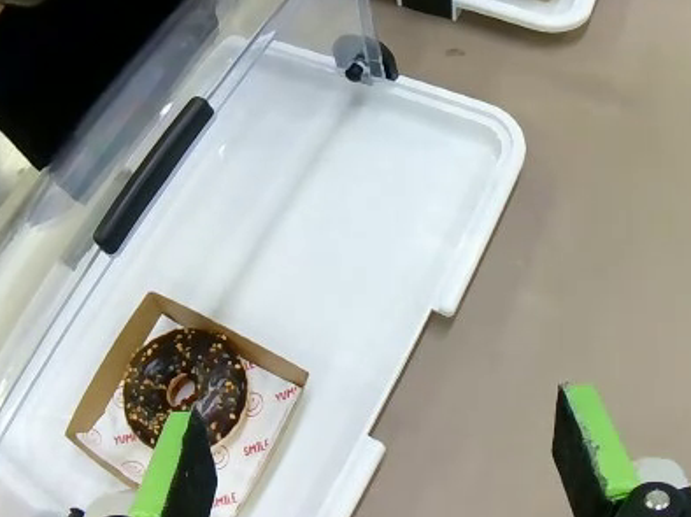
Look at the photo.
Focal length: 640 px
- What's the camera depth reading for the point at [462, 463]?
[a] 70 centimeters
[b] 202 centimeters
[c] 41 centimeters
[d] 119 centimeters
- [c]
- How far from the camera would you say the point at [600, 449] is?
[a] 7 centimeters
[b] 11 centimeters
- [b]
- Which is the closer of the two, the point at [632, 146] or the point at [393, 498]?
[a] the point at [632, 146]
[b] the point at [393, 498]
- [b]
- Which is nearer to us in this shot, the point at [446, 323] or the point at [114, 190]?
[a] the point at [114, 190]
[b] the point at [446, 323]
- [a]
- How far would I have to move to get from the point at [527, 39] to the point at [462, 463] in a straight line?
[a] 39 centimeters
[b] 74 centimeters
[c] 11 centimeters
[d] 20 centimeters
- [a]
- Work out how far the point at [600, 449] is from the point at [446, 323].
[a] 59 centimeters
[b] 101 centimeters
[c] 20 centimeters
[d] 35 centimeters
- [d]
